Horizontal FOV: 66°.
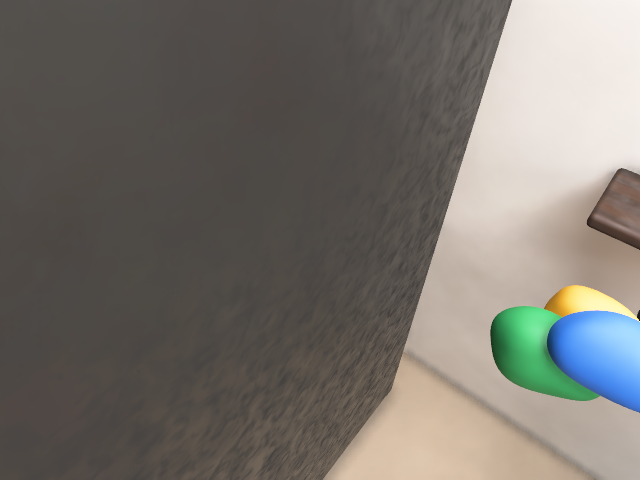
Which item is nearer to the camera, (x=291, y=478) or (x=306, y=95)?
(x=306, y=95)

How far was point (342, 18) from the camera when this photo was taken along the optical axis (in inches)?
16.91

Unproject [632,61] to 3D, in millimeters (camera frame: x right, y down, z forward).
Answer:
(534, -305, 834)

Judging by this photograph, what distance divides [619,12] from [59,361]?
94.4cm

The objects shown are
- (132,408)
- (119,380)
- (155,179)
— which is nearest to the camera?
(155,179)

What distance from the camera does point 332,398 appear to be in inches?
41.77

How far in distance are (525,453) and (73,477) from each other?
1.463 m

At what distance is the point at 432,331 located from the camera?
1594 mm

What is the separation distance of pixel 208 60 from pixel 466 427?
1.544m

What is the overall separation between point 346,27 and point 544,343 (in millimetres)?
419

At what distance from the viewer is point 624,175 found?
92.3 centimetres

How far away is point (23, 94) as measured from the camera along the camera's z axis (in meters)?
0.246

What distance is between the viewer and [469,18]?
0.656 meters

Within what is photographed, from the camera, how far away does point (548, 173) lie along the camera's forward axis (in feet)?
3.417

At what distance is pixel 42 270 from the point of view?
0.306m

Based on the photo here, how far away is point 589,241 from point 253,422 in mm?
811

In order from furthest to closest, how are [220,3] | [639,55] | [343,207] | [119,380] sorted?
[639,55]
[343,207]
[119,380]
[220,3]

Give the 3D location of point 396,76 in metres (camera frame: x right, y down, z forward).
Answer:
(0.089, -0.190, 0.567)

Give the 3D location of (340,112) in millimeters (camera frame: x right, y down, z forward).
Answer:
(21, -132, 504)

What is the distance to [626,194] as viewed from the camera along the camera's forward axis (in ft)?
2.896

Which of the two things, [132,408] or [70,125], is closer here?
[70,125]

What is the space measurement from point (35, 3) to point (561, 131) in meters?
0.972
